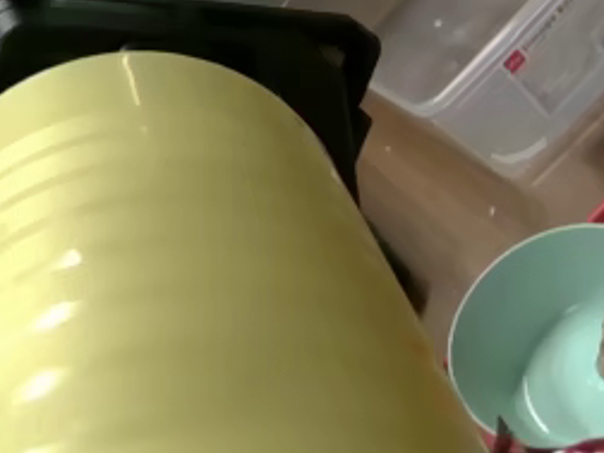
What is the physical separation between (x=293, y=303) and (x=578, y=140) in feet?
1.604

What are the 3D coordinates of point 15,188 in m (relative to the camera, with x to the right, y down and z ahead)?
(-0.031, -0.004, 0.080)

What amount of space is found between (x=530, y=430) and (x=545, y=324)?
2.34 inches

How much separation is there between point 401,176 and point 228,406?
570mm

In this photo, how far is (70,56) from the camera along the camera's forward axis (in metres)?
0.140

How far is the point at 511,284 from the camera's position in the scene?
1.486ft

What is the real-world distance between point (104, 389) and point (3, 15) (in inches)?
3.95

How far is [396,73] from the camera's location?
27.28 inches

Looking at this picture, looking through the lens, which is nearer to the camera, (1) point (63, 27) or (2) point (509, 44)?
(1) point (63, 27)

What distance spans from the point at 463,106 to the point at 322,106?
0.340 metres

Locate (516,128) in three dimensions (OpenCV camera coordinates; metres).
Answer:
(0.130, -0.062, 0.513)

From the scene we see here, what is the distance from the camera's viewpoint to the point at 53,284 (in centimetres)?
6.8

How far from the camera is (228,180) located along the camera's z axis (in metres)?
0.084

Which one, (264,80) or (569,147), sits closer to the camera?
(264,80)

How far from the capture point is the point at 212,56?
15.2cm

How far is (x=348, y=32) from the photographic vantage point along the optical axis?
0.187 m

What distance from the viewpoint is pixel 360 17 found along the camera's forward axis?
2.447ft

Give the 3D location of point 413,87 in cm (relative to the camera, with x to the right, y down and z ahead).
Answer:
(8.9, -11.6, 66.6)

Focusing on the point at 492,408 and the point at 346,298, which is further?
the point at 492,408

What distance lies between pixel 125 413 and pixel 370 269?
0.036 m

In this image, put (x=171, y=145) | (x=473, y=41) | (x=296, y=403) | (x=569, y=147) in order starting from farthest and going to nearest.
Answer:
1. (x=473, y=41)
2. (x=569, y=147)
3. (x=171, y=145)
4. (x=296, y=403)

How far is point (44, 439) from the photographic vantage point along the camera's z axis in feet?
0.188

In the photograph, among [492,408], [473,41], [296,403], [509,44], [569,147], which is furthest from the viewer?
[473,41]
